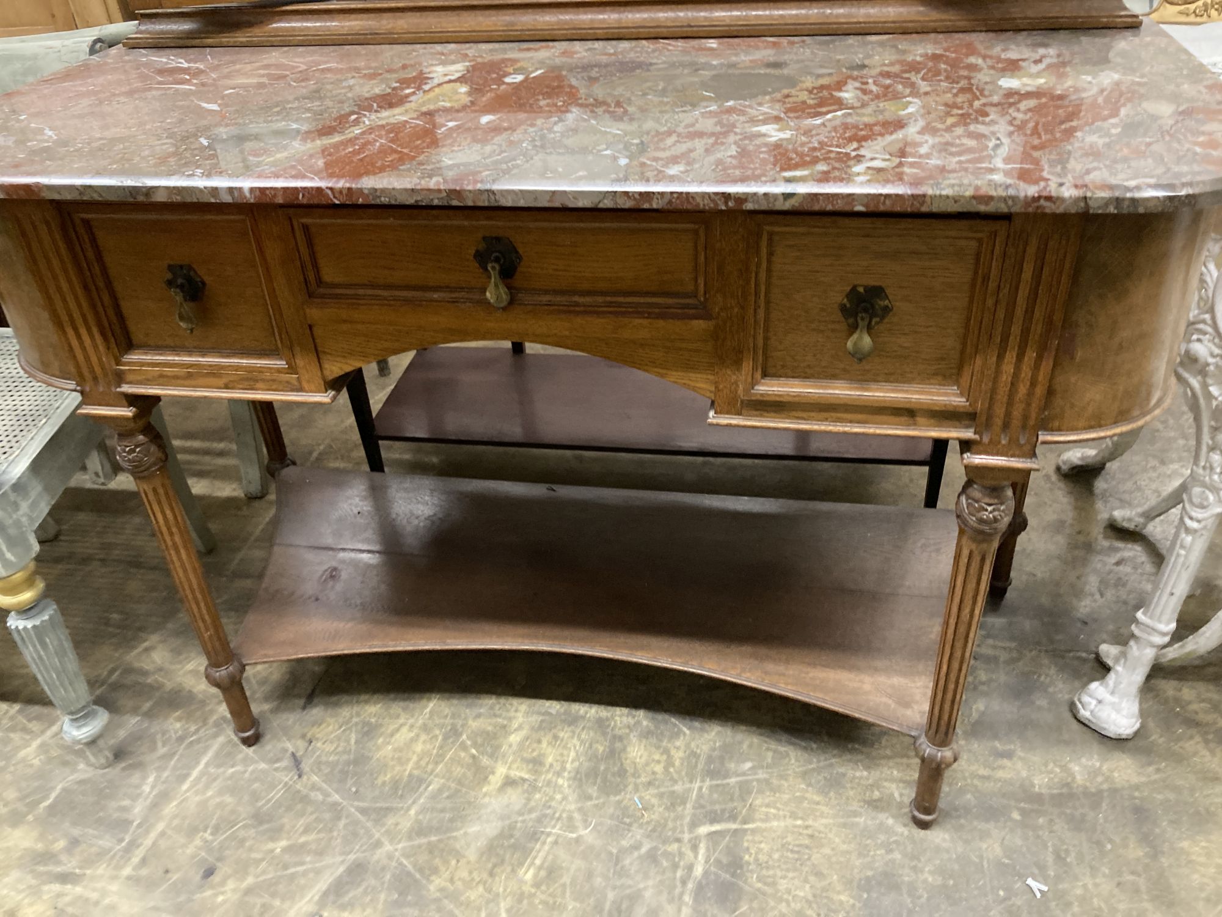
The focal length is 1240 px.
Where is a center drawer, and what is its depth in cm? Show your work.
Position in the image: (515, 249)
Endpoints: (299, 253), (702, 264)
Size in pixels = √((702 - 299)² + (264 - 253)²) = 403 px
Physical size ≈ 44.5 cm
Depth = focal length × physical size / size in pixels = 1240 × 44.5 / 403 = 136.9 cm
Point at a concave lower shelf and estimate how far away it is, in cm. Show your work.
Position in the image: (613, 581)
Endpoints: (271, 556), (941, 610)
Size in pixels = √((941 - 271)² + (610 - 556)²) = 672 px
Physical size ≈ 103.7 cm
Depth = focal length × physical size / size in pixels = 1240 × 103.7 / 672 = 191.4 cm
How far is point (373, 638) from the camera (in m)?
1.852
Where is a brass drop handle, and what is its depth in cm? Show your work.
Position in the image: (864, 316)
Endpoints: (856, 360), (870, 286)
Size in pixels = √((870 - 856)² + (360 - 286)²) = 75 px
Physical size ≈ 8.0 cm
Depth = focal length × physical size / size in pixels = 1240 × 8.0 / 75 = 132.3 cm
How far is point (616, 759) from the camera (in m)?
1.847
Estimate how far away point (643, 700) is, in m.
1.941
